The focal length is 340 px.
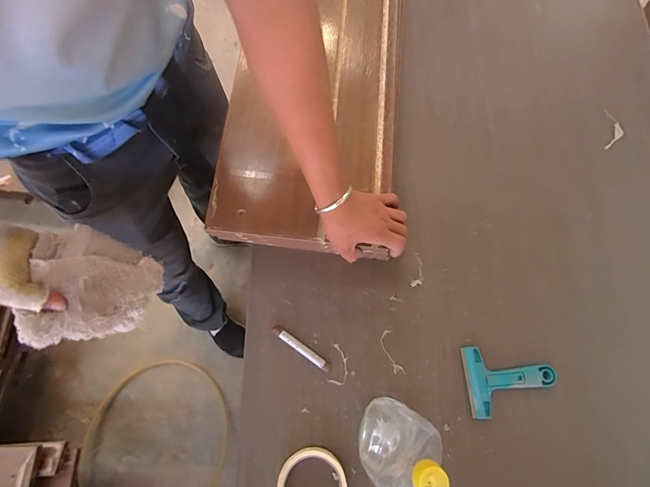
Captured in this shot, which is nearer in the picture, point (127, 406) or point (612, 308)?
point (612, 308)

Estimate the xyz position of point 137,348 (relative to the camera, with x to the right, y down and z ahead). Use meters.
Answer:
(-0.598, 0.334, 1.080)

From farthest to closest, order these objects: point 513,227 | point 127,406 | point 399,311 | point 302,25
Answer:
point 127,406 > point 513,227 > point 399,311 > point 302,25

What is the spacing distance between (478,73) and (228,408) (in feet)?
3.697

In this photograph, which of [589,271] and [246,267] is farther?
[246,267]

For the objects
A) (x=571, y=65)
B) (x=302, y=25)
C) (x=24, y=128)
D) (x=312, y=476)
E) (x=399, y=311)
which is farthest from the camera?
(x=571, y=65)

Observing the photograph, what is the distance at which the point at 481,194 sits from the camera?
63.4cm

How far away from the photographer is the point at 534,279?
1.926 ft

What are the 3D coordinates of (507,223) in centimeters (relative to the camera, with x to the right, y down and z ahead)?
(33.2, -3.7, 61.6)

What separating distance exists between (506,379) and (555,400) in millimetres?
85

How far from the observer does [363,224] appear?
47.7cm

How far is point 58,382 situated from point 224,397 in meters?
0.494

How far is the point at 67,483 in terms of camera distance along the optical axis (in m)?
0.695

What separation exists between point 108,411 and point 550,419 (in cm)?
114.3

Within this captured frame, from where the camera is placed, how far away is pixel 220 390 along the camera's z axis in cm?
106.8

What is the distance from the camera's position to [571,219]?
0.619 m

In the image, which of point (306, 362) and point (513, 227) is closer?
point (306, 362)

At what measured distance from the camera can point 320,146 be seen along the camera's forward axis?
42.4cm

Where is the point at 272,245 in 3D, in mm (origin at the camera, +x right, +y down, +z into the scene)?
(-86, 4, 555)

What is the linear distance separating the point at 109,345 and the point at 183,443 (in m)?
0.382

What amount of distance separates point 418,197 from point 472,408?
1.151 feet

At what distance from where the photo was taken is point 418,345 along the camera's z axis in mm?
537

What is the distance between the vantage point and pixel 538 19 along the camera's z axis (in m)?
0.750
